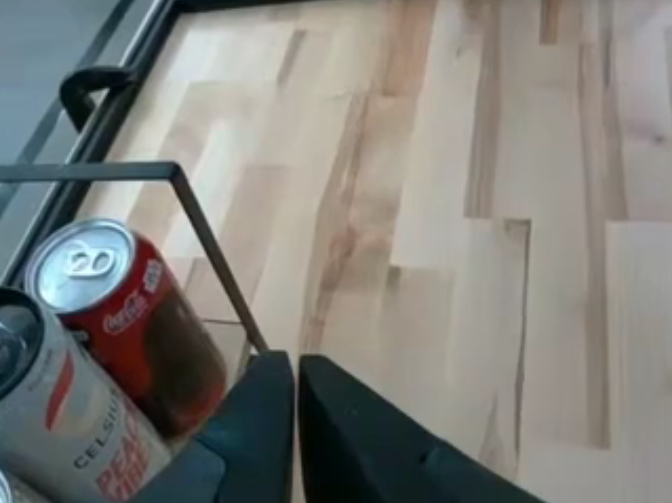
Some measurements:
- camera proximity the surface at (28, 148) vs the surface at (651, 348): surface at (651, 348)
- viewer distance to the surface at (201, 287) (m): 0.488
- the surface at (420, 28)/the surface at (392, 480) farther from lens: surface at (420, 28)
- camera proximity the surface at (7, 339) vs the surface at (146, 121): surface at (7, 339)
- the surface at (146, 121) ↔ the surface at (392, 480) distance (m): 0.604
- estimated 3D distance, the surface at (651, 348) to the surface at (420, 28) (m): 0.351
